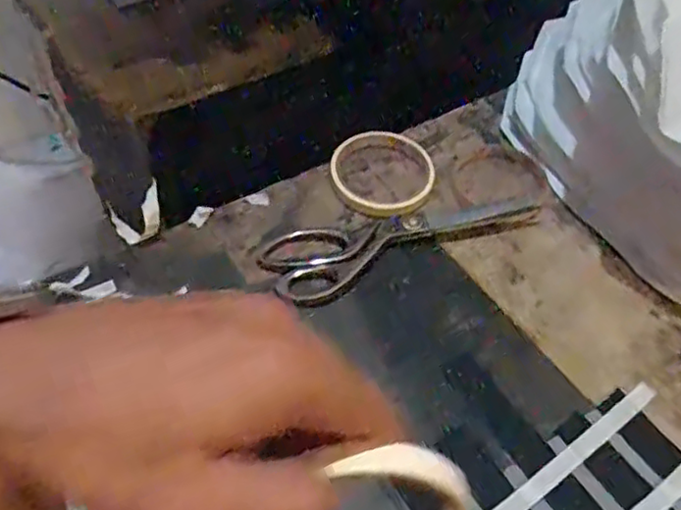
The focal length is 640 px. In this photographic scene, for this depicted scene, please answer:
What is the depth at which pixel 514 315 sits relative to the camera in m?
0.472

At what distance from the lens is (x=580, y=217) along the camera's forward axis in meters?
0.533

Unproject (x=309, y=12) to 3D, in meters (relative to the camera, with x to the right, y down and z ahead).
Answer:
(-0.028, -0.217, 0.571)

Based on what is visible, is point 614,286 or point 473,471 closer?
point 473,471

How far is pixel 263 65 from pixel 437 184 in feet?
0.646

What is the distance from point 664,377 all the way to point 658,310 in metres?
0.061

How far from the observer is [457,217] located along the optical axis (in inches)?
20.67

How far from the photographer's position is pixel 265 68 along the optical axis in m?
0.592

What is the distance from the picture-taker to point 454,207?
533mm

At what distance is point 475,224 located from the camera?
52.4 cm

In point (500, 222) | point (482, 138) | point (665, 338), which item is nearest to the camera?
point (665, 338)

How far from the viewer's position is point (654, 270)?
19.68 inches

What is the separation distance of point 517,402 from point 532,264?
127mm

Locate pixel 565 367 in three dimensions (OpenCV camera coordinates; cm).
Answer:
(15.7, 7.9, 44.6)

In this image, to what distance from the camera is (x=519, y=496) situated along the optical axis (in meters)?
0.384

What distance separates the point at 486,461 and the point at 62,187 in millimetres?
984

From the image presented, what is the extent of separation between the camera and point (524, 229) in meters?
0.525

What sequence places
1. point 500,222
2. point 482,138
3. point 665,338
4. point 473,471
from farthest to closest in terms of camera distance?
point 482,138 > point 500,222 > point 665,338 > point 473,471

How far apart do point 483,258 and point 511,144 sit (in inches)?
5.33

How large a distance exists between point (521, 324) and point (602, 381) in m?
0.066

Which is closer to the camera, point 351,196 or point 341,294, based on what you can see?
point 341,294

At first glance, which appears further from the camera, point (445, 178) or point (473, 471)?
point (445, 178)

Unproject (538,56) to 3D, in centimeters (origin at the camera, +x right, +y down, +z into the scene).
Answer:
(18.8, -18.9, 60.6)
